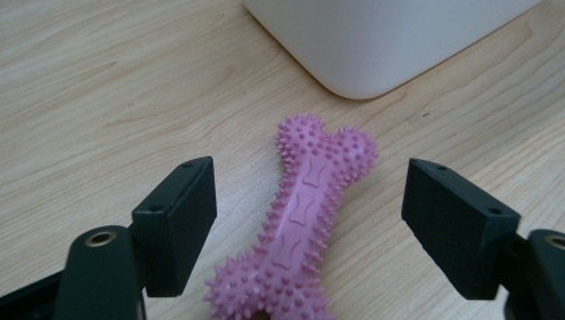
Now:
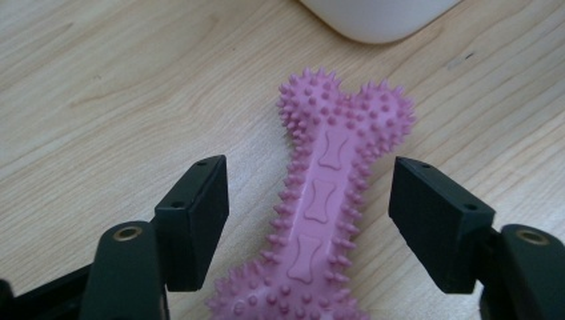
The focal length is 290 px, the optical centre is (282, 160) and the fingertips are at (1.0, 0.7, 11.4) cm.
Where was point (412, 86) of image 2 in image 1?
[381, 133]
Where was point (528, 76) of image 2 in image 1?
[468, 134]
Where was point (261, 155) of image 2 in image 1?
[259, 176]
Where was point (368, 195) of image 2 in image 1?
[340, 214]
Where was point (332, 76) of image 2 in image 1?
[318, 119]
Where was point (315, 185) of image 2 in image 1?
[298, 197]
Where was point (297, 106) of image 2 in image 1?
[290, 138]
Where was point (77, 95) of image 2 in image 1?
[113, 117]
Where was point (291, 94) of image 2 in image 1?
[286, 129]
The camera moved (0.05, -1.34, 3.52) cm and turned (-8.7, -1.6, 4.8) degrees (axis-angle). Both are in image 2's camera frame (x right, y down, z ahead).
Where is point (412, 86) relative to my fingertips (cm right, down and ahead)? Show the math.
In image 1: (381, 133)
Lens distortion: small
With the camera's turn undone = (381, 133) rotated by (8.7, 1.6, -4.8) degrees = (389, 78)
Parallax in x = 389 − 412 = -23 px
Pixels from centre = 389 − 282 = 107 px
Depth = (focal length × move right − pixels from centre × move ahead) ÷ parallax = (290 × 0.05 − 107 × 3.52) ÷ (-23) = (14.5 − 376.64) ÷ (-23) = -362.14 ÷ (-23) = 15.7 cm
Right of the camera = (x − centre x) × depth ÷ focal length = (412 − 282) × 15.7 ÷ 290 = 7.0 cm
Down from the camera = (y − centre y) × depth ÷ focal length = (86 − 160) × 15.7 ÷ 290 = -4.0 cm
Offset = (right, down, depth) − fingertips = (7.0, -4.0, 15.7) − (1.0, 0.7, 11.4) = (6.0, -4.7, 4.3) cm
Between the fingers? no
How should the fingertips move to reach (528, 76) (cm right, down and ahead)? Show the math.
In image 1: (468, 134)
Lens distortion: small
With the camera's turn undone = (468, 134) rotated by (8.7, 1.6, -4.8) degrees = (481, 71)
Parallax in x = 481 − 528 = -47 px
Pixels from centre = 481 − 282 = 199 px
Depth = (focal length × move right − pixels from centre × move ahead) ÷ parallax = (290 × 0.05 − 199 × 3.52) ÷ (-47) = (14.5 − 700.48) ÷ (-47) = -685.98 ÷ (-47) = 14.6 cm
Right of the camera = (x − centre x) × depth ÷ focal length = (528 − 282) × 14.6 ÷ 290 = 12.4 cm
Down from the camera = (y − centre y) × depth ÷ focal length = (76 − 160) × 14.6 ÷ 290 = -4.2 cm
Offset = (right, down, depth) − fingertips = (12.4, -4.2, 14.6) − (1.0, 0.7, 11.4) = (11.4, -4.9, 3.2) cm
Between the fingers? no
